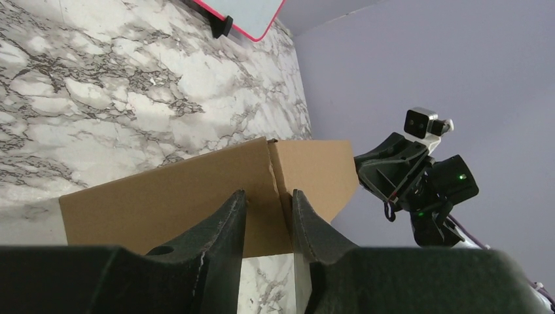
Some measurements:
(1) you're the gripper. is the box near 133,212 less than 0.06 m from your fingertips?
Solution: No.
